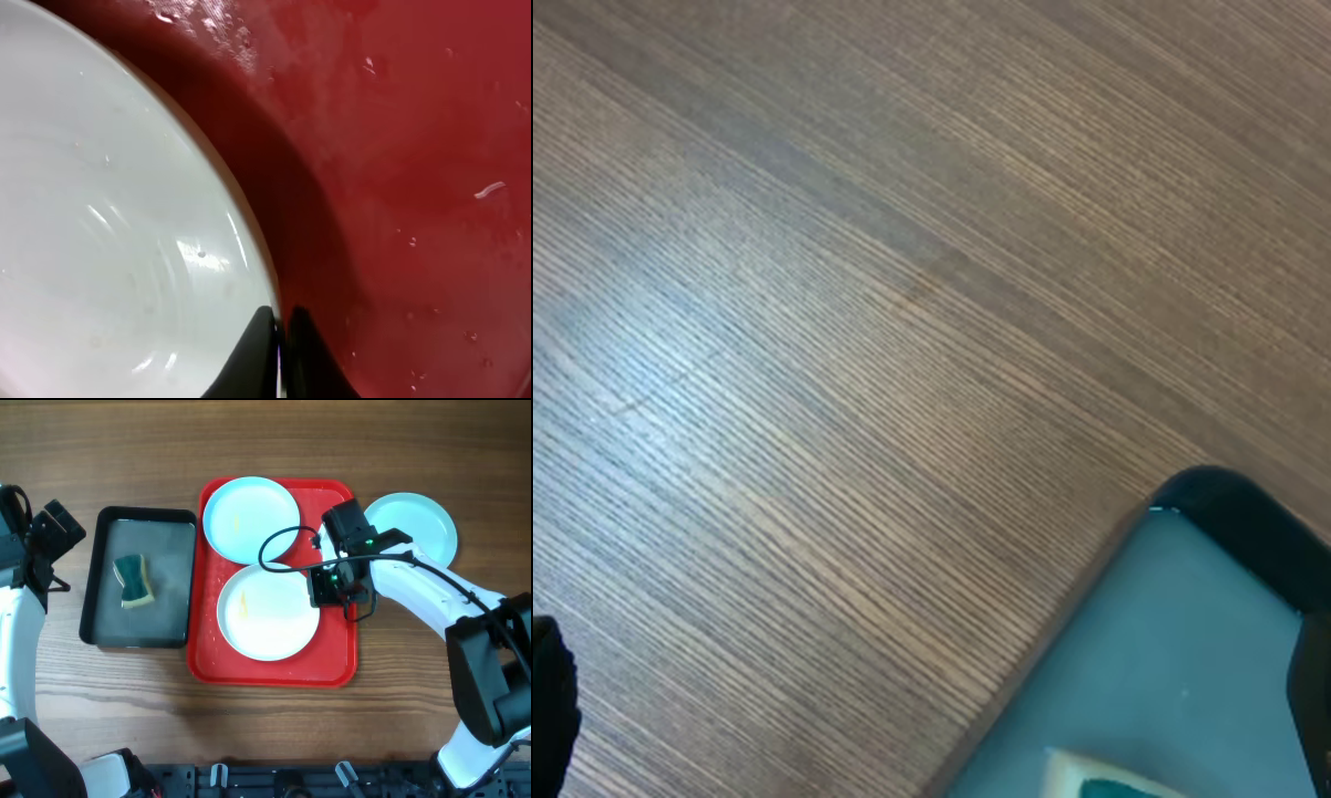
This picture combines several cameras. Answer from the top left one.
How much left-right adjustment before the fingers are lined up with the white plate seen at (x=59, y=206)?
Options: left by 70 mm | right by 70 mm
left by 70 mm
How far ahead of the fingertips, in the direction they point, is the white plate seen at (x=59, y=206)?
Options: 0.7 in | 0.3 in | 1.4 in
1.4 in
